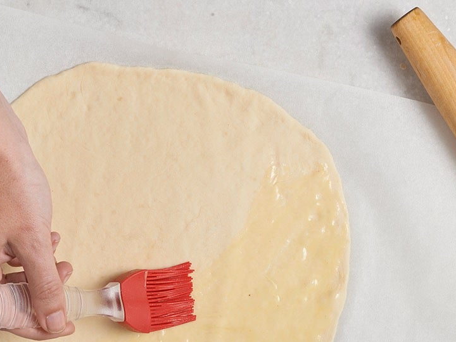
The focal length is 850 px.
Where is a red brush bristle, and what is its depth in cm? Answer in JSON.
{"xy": [158, 297], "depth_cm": 64.9}
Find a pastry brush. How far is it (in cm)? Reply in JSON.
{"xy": [109, 301], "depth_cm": 64.1}
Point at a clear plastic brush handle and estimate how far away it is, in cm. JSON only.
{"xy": [13, 306], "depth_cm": 56.6}
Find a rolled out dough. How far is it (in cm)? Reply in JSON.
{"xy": [171, 215], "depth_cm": 68.0}
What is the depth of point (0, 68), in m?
0.70
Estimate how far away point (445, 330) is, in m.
0.69
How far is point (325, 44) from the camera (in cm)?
72.0
